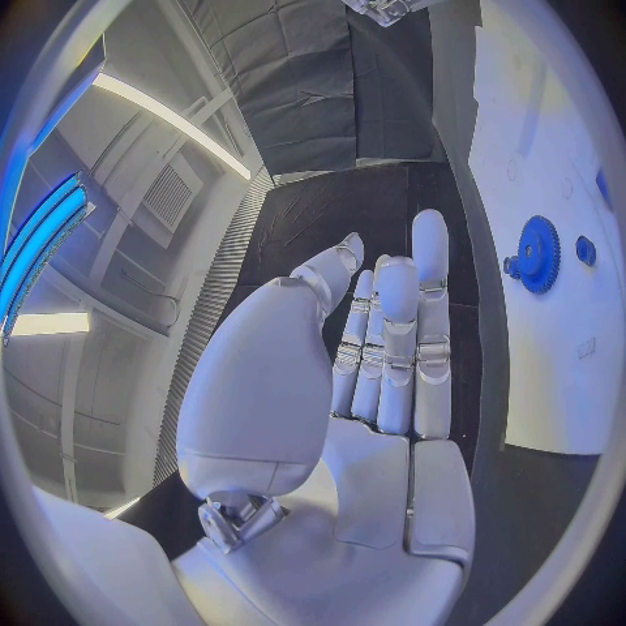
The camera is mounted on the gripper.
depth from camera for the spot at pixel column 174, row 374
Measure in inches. 51.9 inches
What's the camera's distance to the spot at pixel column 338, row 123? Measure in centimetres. 79.6 centimetres
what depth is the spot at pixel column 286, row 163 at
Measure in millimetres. 1103 millimetres
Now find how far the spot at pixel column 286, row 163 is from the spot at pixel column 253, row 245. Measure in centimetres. 55.6 centimetres
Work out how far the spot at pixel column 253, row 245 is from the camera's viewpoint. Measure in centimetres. 130.1 centimetres
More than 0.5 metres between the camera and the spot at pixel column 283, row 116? Yes
